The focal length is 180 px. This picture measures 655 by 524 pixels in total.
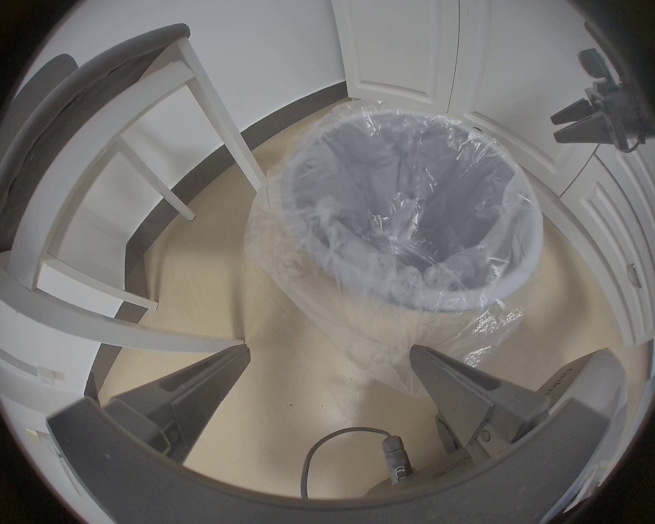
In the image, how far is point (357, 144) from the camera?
179mm

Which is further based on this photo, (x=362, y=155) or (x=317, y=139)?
(x=362, y=155)

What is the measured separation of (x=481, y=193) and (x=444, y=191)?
1.93 inches

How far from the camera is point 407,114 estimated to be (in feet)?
0.509

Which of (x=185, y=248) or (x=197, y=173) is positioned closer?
(x=185, y=248)

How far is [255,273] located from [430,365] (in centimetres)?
38.6

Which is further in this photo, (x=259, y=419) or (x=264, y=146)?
(x=264, y=146)

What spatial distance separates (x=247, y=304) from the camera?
0.360 m

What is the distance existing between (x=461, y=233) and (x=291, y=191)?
8.14 inches

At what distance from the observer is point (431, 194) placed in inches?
7.83

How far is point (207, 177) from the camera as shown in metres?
0.569

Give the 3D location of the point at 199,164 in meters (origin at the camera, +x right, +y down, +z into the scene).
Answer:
(-0.484, -0.370, 0.518)

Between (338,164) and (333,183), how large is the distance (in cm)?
2.5

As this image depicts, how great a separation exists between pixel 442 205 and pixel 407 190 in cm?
4.9

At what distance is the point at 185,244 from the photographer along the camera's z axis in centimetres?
48.1

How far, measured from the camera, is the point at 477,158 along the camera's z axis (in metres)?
0.138

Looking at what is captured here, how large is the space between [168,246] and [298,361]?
2.010 ft

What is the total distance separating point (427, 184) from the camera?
19.9cm

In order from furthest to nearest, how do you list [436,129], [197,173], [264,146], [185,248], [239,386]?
[264,146]
[197,173]
[185,248]
[239,386]
[436,129]

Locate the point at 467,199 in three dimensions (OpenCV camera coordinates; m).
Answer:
(0.167, -0.075, 0.169)

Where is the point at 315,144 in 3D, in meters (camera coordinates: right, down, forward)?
(-0.013, -0.117, 0.155)

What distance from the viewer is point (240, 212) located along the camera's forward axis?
0.482m

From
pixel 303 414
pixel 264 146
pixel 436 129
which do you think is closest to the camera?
pixel 436 129
